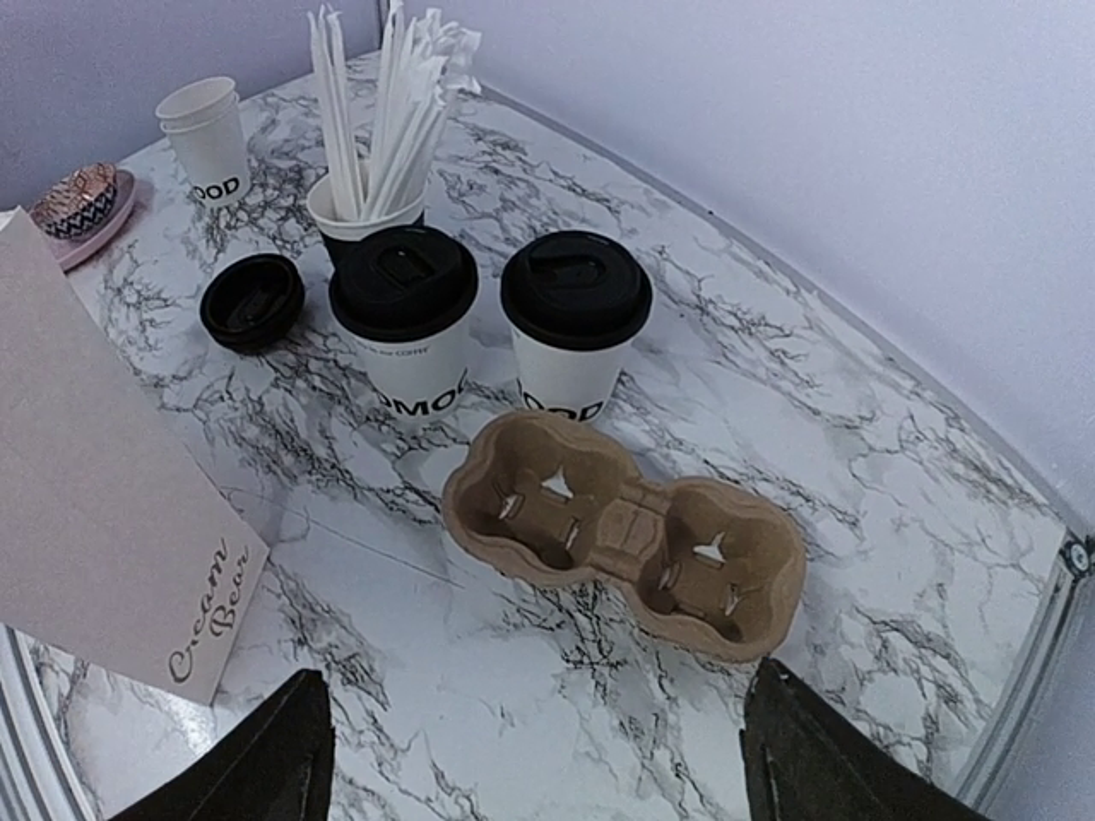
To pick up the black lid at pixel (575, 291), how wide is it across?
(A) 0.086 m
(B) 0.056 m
(A)
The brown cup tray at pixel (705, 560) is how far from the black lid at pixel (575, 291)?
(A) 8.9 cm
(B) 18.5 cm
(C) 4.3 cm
(B)
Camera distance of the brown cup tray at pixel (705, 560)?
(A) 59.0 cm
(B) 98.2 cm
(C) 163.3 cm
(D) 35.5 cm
(D)
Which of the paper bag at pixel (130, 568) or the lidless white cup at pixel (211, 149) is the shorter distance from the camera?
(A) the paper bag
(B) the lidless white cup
(A)
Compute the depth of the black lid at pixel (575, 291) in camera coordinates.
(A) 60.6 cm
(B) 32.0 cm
(B)
